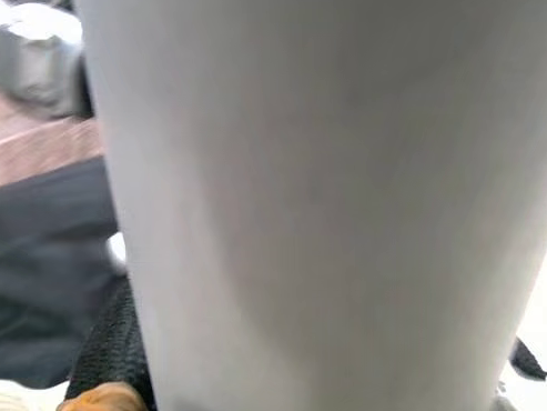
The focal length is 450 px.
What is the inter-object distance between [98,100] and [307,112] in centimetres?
2.6

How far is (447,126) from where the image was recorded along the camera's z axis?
0.137ft

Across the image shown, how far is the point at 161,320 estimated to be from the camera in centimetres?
6.0

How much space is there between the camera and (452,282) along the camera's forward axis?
49 millimetres

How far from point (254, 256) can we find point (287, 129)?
0.014m

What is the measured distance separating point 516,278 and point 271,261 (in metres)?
0.029

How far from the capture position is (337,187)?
0.043m

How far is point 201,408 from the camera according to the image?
0.062 meters

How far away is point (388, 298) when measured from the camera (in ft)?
0.160

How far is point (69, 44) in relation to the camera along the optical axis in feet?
0.762

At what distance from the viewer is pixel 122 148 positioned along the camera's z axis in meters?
0.051

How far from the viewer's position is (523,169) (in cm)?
4.6

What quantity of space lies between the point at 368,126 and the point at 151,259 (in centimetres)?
3.1

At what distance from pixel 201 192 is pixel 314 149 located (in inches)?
0.51

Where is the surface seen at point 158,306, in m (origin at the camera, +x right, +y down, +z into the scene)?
(-0.015, 0.013, 0.059)

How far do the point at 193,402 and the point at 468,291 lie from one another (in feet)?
0.129

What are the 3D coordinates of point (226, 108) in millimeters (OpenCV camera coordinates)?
(-4, -9, 42)

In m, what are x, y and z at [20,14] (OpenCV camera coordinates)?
(-0.137, -0.103, 0.234)
